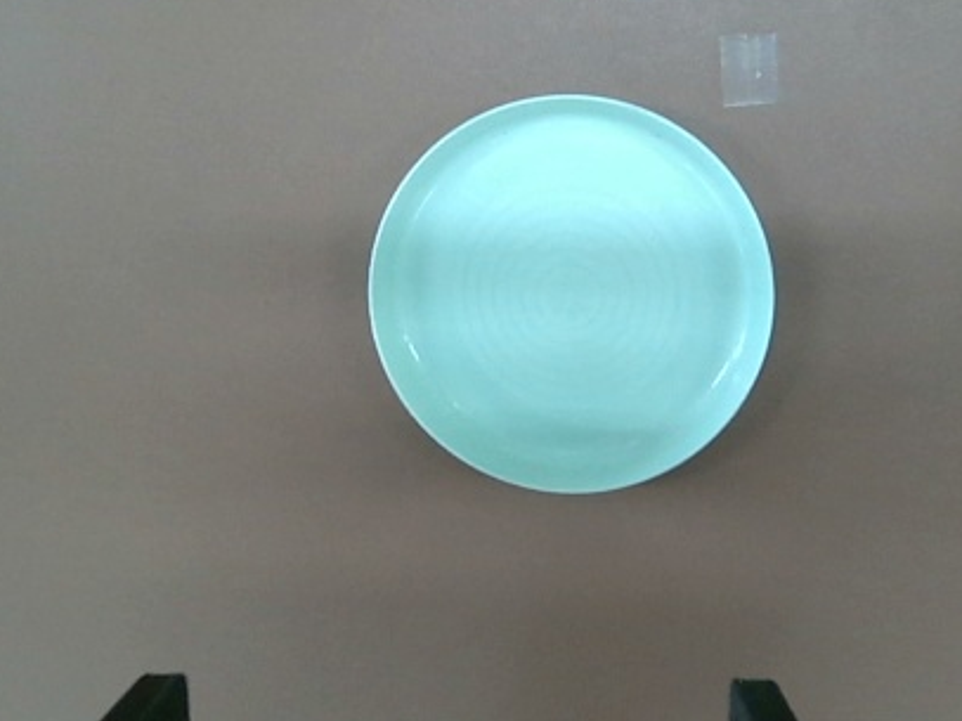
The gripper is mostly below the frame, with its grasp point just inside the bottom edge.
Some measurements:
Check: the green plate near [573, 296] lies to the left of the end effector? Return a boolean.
false

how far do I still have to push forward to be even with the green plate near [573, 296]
roughly 277 mm

